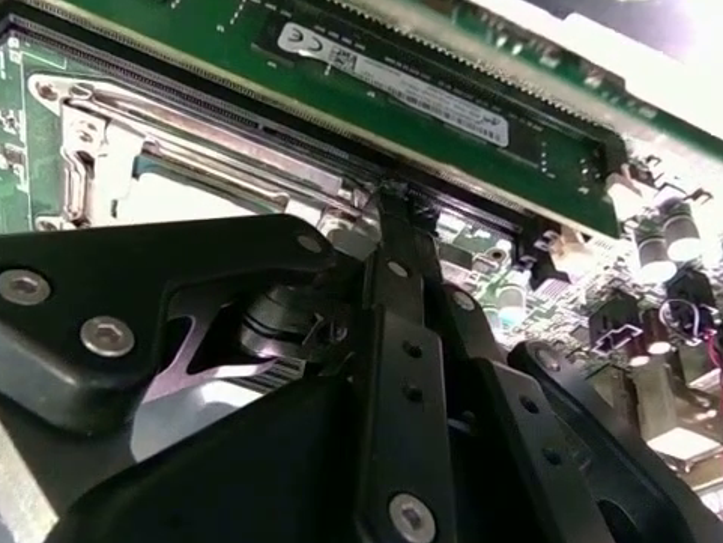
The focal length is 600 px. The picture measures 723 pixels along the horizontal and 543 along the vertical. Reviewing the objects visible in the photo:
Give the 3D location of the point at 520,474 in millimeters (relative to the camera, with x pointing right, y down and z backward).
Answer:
(21, 26, -78)

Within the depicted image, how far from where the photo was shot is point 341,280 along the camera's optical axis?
0.117 meters

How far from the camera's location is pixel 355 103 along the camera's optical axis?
0.349ft

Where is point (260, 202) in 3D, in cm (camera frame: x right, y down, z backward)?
(-2.7, -1.8, -15.9)

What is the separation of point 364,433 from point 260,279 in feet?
0.125

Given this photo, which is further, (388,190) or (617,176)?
(388,190)

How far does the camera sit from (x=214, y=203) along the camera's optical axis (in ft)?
0.523

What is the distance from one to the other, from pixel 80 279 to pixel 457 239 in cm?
11.0

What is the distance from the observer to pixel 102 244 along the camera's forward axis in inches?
3.34

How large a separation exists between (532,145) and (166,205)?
9.8cm

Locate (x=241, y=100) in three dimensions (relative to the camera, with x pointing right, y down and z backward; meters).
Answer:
(-0.028, -0.040, -0.140)

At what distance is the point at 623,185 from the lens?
121mm

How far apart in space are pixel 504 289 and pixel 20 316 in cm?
13.7

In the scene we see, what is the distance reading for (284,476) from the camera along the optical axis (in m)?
0.069

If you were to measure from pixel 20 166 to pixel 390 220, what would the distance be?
0.370ft

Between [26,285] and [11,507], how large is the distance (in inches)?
1.03

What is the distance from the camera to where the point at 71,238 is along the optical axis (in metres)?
0.083

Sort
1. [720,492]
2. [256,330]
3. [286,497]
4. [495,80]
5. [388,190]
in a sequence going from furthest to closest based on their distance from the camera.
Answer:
[720,492] → [388,190] → [495,80] → [256,330] → [286,497]

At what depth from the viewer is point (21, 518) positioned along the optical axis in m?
0.067

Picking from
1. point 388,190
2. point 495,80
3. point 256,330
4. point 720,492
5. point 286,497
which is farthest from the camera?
point 720,492

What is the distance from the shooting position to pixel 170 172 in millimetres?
155

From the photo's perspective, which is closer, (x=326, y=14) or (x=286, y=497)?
(x=286, y=497)

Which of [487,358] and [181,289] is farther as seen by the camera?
[487,358]
